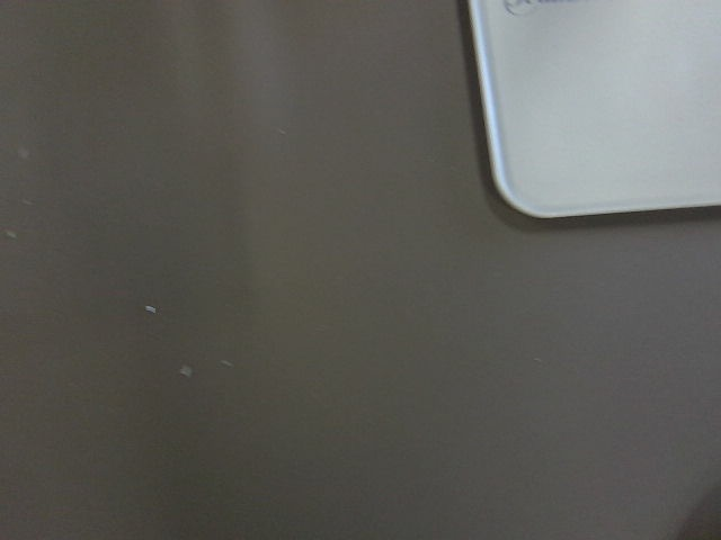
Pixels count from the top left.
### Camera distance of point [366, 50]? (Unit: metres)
~0.402 m

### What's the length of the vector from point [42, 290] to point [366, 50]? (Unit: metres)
~0.301 m

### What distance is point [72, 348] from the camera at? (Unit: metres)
~0.375 m

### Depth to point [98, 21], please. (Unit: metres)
~0.412 m

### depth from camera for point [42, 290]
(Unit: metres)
~0.381 m

